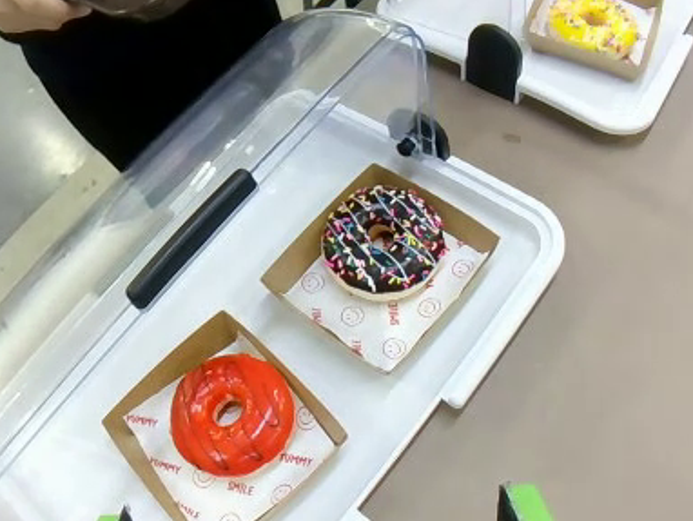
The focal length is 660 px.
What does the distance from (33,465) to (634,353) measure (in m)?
0.49

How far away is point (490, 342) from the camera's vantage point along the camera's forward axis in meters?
0.47

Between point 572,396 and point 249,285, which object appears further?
point 249,285

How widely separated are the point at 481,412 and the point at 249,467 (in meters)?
0.17

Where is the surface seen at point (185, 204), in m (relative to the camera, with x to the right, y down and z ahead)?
(-0.088, -0.032, 0.353)

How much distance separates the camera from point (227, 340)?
1.628 ft

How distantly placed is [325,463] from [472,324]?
152mm

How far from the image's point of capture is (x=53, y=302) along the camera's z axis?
0.35 m

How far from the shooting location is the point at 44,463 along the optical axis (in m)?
0.48

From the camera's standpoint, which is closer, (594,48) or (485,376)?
(485,376)

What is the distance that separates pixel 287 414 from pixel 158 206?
176 millimetres

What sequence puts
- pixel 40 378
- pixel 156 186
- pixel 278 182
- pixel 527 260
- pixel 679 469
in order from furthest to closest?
pixel 278 182 → pixel 527 260 → pixel 679 469 → pixel 156 186 → pixel 40 378

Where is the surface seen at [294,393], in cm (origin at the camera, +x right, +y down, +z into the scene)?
(-3.7, 9.6, 46.9)

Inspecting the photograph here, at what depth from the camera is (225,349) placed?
0.50m

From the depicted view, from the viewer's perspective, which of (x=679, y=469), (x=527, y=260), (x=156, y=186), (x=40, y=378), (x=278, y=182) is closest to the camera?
(x=40, y=378)

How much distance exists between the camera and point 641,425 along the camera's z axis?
44.7cm

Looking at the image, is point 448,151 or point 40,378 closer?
point 40,378

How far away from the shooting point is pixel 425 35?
63.9 centimetres

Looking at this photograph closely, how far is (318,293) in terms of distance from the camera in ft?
1.67

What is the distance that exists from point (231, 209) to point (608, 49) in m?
0.44

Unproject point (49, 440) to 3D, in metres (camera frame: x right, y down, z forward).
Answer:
(-0.244, 0.146, 0.489)

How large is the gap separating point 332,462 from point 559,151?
340 mm

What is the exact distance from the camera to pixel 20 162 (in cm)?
196.6
